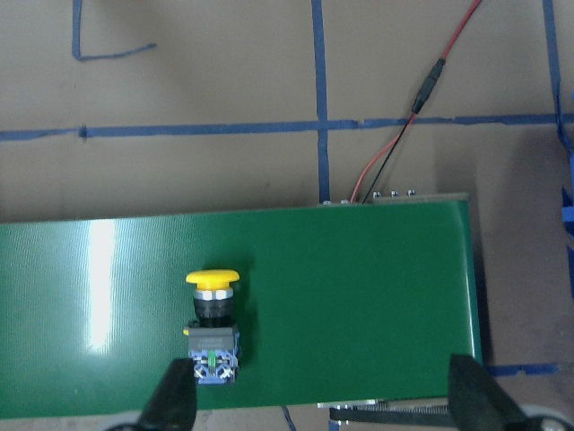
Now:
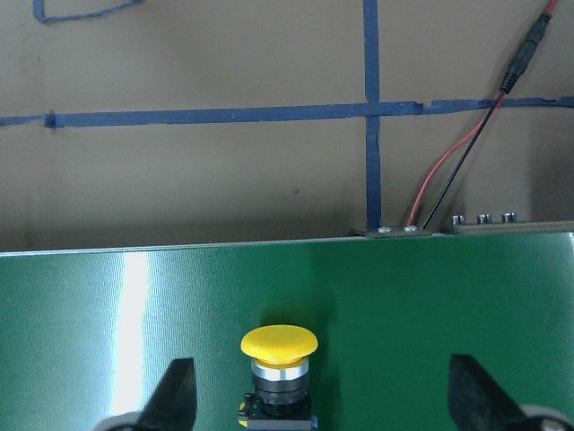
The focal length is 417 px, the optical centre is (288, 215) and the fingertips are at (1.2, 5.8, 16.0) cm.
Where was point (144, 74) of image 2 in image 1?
[154, 98]
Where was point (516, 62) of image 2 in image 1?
[421, 92]
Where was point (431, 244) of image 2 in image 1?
[345, 211]
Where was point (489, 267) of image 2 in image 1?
[391, 226]
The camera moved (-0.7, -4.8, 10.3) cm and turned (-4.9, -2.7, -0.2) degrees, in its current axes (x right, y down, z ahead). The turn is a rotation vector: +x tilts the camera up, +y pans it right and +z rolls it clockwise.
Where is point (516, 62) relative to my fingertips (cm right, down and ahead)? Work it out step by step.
In image 1: (421, 92)
Lens distortion: small
Without the rotation = (421, 92) rotated by (4.9, 2.7, 0.2) degrees = (448, 50)
Parallax in x = 448 - 516 = -68 px
Pixels from centre = 448 - 288 = 160 px
Depth = (focal length * move right - pixels from centre * move ahead) / parallax = (417 * (-0.7) - 160 * 10.3) / (-68) = (-291.9 - 1648) / (-68) = -1939.9 / (-68) = 28.5 cm
Right of the camera = (x - centre x) * depth / focal length = (516 - 288) * 28.5 / 417 = 15.6 cm
Down from the camera = (y - centre y) * depth / focal length = (62 - 215) * 28.5 / 417 = -10.5 cm
From the fingertips = (right, down, depth) - fingertips = (15.6, -10.5, 28.5) - (1.2, 5.8, 16.0) = (14.4, -16.3, 12.5) cm
Between the fingers? no
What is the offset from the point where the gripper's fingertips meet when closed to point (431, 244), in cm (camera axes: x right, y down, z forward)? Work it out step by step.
In image 1: (345, 211)
Lens distortion: small
Without the rotation = (345, 211) rotated by (4.9, 2.7, 0.2) degrees = (366, 175)
Parallax in y = 175 - 244 = -69 px
Pixels from centre = 175 - 215 = -40 px
Depth = (focal length * move down - pixels from centre * move ahead) / parallax = (417 * (-4.8) - (-40) * 10.3) / (-69) = (-2001.6 - (-412)) / (-69) = -1589.6 / (-69) = 23.0 cm
Right of the camera = (x - centre x) * depth / focal length = (431 - 288) * 23.0 / 417 = 7.9 cm
Down from the camera = (y - centre y) * depth / focal length = (244 - 215) * 23.0 / 417 = 1.6 cm
From the fingertips = (right, down, depth) - fingertips = (7.9, 1.6, 23.0) - (1.2, 5.8, 16.0) = (6.7, -4.2, 7.0) cm
Between the fingers? no
